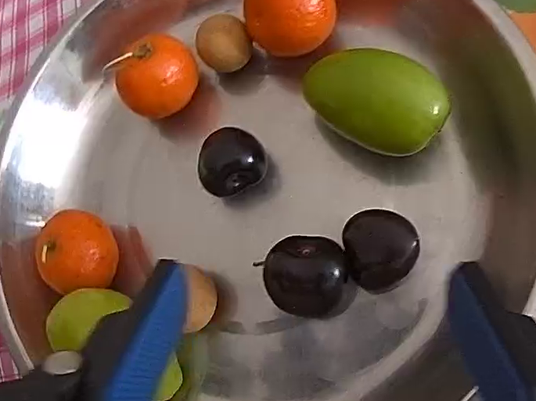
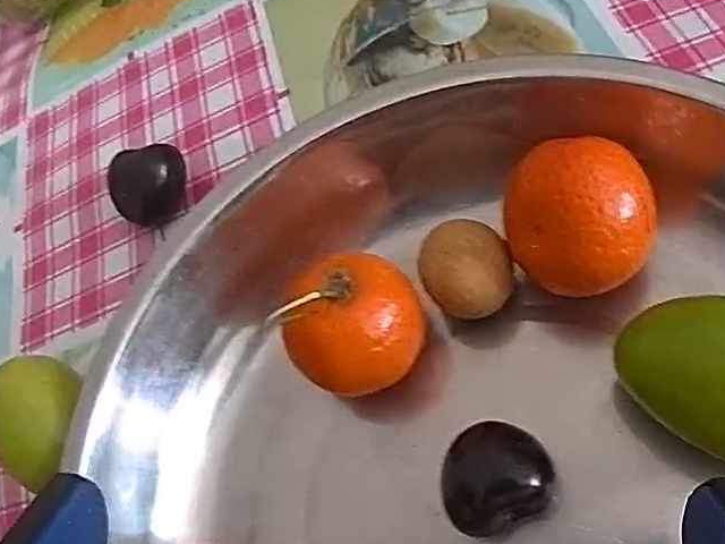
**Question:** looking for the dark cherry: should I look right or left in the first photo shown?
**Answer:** right

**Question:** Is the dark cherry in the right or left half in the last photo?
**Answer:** right

